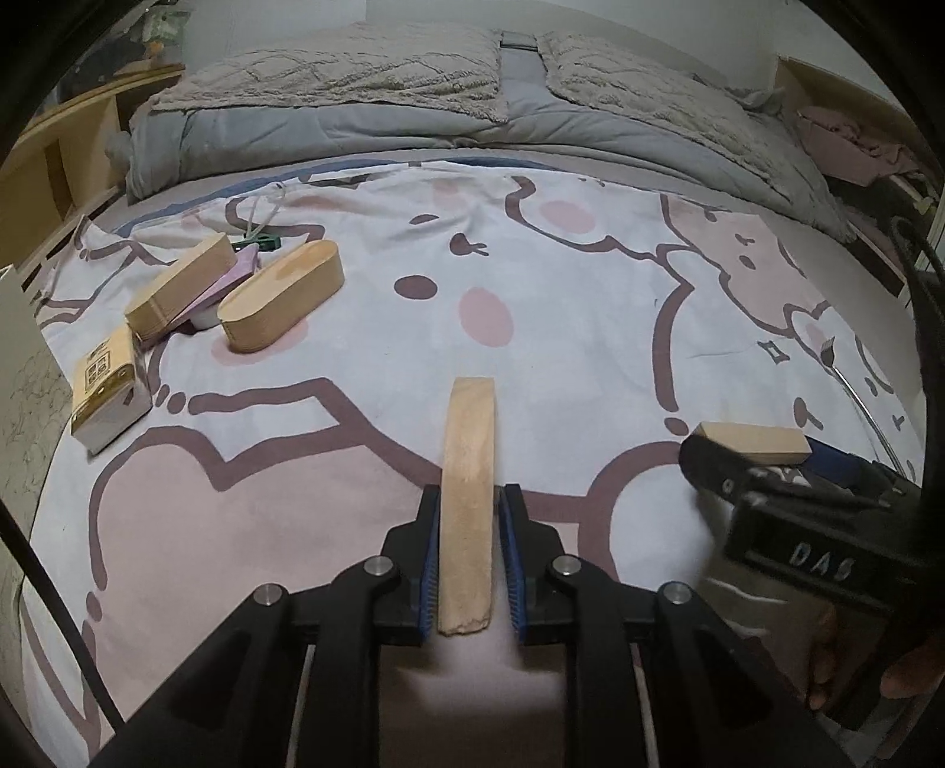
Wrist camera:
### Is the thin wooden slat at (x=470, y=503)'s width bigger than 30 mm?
no

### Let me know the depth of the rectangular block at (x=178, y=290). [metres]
roughly 0.164 m

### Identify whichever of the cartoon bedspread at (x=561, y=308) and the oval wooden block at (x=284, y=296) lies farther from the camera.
the cartoon bedspread

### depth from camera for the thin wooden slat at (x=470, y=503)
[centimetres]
roughly 11.3 cm

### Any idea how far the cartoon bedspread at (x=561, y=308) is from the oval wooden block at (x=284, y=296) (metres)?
roughly 0.155 m

